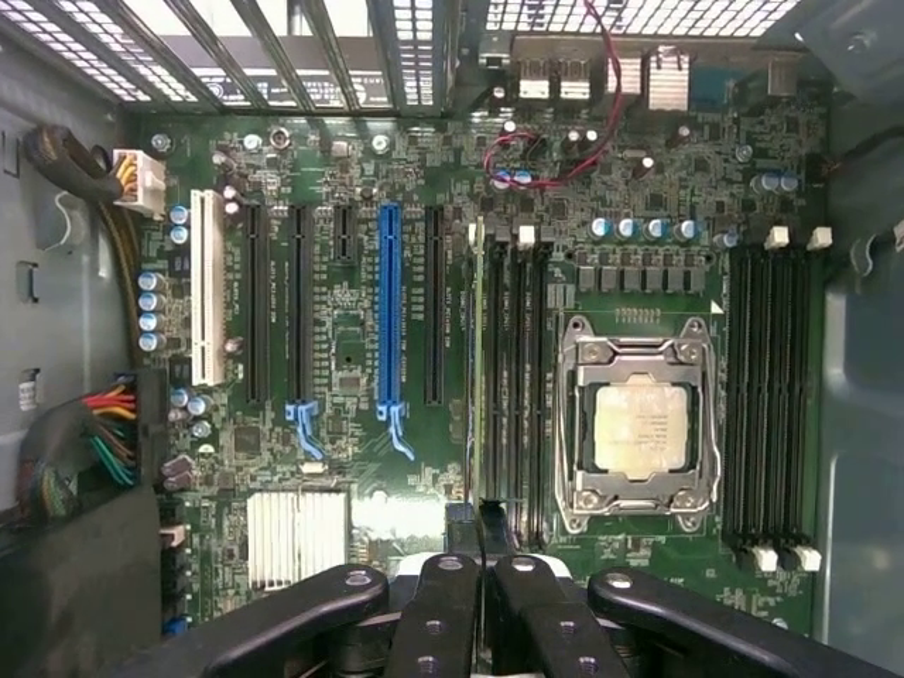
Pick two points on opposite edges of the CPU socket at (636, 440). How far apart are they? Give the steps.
Physical size ≈ 8.3 cm
Endpoints: (634, 338), (639, 514)
Apparent size = sqrt((639 - 634)^2 + (514 - 338)^2) = 176 px
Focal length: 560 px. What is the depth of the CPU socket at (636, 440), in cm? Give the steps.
Distance = focal length * physical size / apparent size = 560 * 8.3 / 176 = 26.4 cm
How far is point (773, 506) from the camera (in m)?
0.262
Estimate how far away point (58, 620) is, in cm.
17.4
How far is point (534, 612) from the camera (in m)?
0.088
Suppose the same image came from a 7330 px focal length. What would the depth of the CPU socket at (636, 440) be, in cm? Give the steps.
Distance = focal length * physical size / apparent size = 7330 * 8.3 / 176 = 345.7 cm
